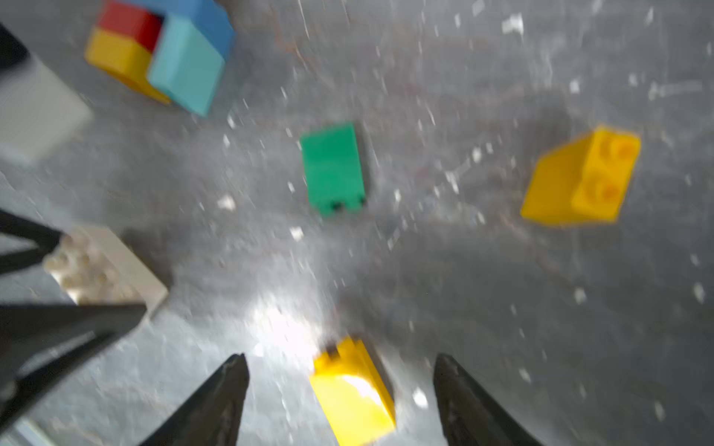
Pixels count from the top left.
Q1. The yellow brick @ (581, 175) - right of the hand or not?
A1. yes

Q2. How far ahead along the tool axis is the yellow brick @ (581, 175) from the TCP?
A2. about 4 cm

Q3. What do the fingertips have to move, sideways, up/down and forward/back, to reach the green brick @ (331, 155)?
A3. left: 1 cm / up: 6 cm / forward: 8 cm

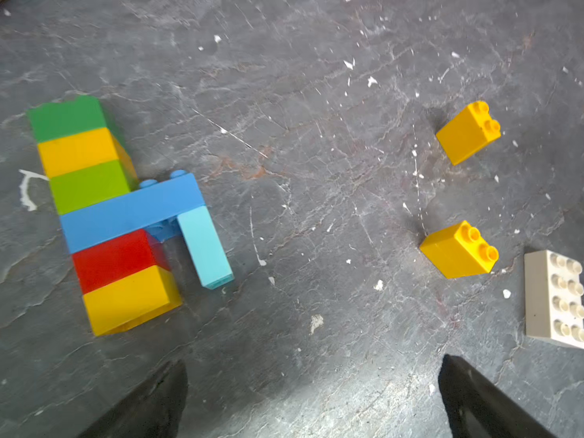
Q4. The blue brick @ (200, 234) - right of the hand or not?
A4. no

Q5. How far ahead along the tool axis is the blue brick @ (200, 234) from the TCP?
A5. about 6 cm

